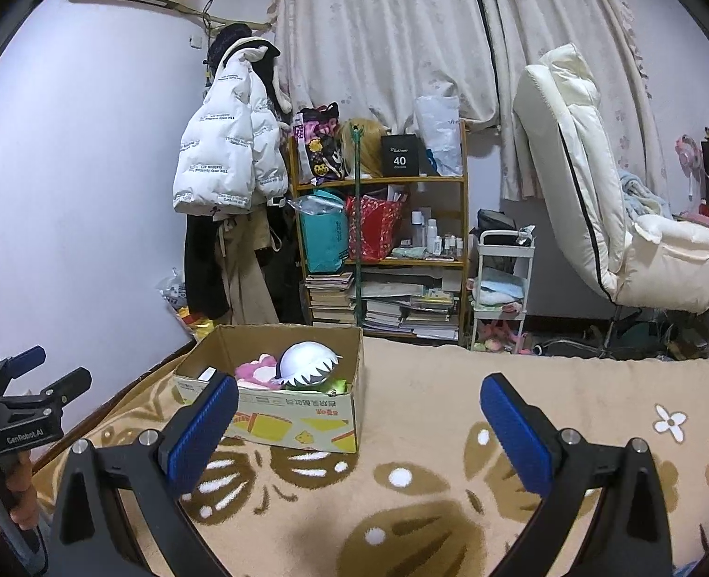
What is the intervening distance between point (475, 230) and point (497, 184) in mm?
413

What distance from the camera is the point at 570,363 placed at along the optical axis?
1.427 feet

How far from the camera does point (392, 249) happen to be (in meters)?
1.193

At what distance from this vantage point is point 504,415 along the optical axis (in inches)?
3.24

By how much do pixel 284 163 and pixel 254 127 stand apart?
19.2cm

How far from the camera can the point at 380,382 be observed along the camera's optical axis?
469 millimetres

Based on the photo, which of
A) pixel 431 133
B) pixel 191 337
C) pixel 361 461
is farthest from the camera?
pixel 191 337

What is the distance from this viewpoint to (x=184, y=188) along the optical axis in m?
0.770

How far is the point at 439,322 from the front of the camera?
3.925 feet

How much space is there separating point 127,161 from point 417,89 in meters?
1.300

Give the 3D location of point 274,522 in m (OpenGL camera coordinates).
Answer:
(-0.091, -0.260, -0.235)

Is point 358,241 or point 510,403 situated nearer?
point 510,403

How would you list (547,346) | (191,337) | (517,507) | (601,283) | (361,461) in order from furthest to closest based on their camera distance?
(191,337) → (547,346) → (601,283) → (361,461) → (517,507)

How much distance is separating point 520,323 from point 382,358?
25.92 inches

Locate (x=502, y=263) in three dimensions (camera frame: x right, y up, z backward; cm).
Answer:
(61.6, 10.6, -108.8)

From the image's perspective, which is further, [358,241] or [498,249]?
[358,241]

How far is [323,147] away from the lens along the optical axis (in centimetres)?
104.6

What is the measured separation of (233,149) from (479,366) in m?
0.961

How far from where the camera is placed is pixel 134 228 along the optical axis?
3.220ft

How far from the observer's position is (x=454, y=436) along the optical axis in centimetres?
33.7

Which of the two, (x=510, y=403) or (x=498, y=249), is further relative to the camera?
(x=498, y=249)

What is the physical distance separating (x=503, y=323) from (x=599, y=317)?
2.036 feet

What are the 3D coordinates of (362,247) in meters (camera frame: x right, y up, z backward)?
(0.033, 0.161, -1.139)
